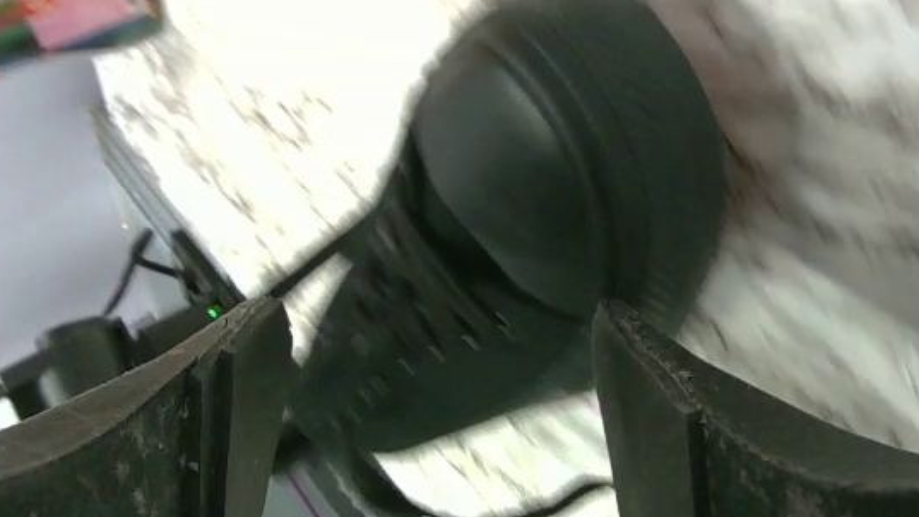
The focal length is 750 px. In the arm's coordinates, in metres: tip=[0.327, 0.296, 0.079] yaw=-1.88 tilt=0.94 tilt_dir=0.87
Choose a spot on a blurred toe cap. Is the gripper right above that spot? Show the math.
Blurred toe cap: at (558, 146)
Going straight down, the gripper lands at: (510, 276)
Offset right in the picture ≈ 0.009 m
Offset up in the picture ≈ 0.033 m
Picture right, in the arm's axes = (cos(yaw), sin(yaw)) = (cos(-1.88), sin(-1.88)) = (-0.304, -0.953)
Picture up, in the arm's axes = (-sin(yaw), cos(yaw)) = (0.953, -0.304)
Move = offset right × picture right + offset up × picture up = 0.009 × (-0.304, -0.953) + 0.033 × (0.953, -0.304) = (0.029, -0.019) m
New position = tip + move = (0.327, 0.296) + (0.029, -0.019) = (0.356, 0.277) m
Length of the move = √(0.029² + (-0.019)²) = 0.035 m
Lined up (within 0.02 m)? 0.035 ≥ 0.02, so no
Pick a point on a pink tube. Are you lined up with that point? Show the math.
Pink tube: at (17, 23)
Going straight down, the gripper lands at: (510, 276)
Offset right in the picture ≈ -0.344 m
Offset up in the picture ≈ -0.018 m, after correcting for the viewing angle (in raw pixels, the point is above the landing spot)
Picture right, in the arm's axes = (cos(yaw), sin(yaw)) = (cos(-1.88), sin(-1.88)) = (-0.304, -0.953)
Picture up, in the arm's axes = (-sin(yaw), cos(yaw)) = (0.953, -0.304)
Move = offset right × picture right + offset up × picture up = -0.344 × (-0.304, -0.953) + (-0.018) × (0.953, -0.304) = (0.087, 0.333) m
New position = tip + move = (0.327, 0.296) + (0.087, 0.333) = (0.414, 0.629) m
Length of the move = √(0.087² + 0.333²) = 0.344 m
Lined up (within 0.02 m)? 0.344 ≥ 0.02, so no
